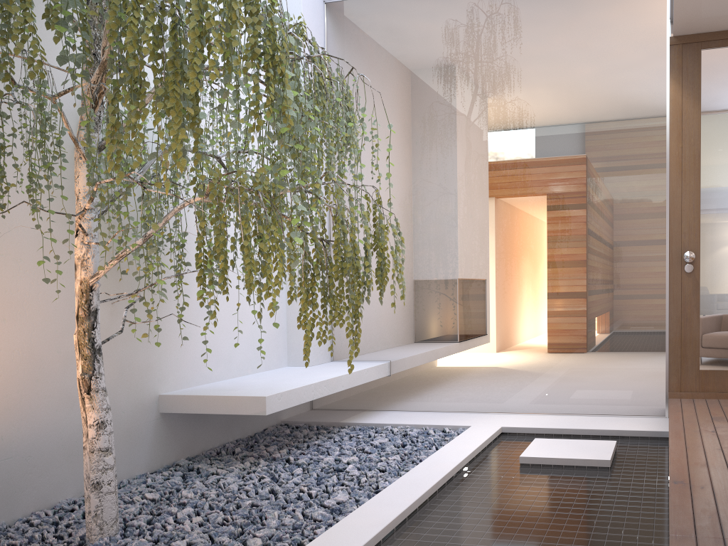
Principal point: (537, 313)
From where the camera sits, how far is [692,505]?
214 cm

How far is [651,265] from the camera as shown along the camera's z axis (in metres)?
4.14

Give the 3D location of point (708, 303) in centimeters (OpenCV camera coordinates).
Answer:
(120, -7, 407)

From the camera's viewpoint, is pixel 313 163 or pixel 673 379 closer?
pixel 313 163

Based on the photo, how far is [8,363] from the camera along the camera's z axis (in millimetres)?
2582

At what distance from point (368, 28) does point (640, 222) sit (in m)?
2.56

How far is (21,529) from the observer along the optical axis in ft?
8.20

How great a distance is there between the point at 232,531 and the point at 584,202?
2908 millimetres

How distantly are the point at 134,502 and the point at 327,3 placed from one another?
12.2ft

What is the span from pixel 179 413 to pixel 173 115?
2.41 meters

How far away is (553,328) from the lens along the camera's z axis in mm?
4312

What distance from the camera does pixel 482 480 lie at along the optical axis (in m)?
3.06

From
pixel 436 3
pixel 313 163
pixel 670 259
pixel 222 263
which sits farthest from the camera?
pixel 436 3

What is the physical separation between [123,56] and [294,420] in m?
3.19

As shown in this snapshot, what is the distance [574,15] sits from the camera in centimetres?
419

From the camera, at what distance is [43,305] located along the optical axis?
2.72 meters

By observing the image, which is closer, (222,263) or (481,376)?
(222,263)

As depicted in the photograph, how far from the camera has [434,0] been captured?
4.41 metres

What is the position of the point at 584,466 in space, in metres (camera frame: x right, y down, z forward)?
(0.30, 0.82, 3.22)

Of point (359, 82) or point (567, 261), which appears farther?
point (359, 82)

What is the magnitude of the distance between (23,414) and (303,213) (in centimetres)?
161

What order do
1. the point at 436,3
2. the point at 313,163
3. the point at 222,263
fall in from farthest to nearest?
1. the point at 436,3
2. the point at 313,163
3. the point at 222,263

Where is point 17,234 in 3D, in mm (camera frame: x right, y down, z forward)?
(-2258, -346, 2613)
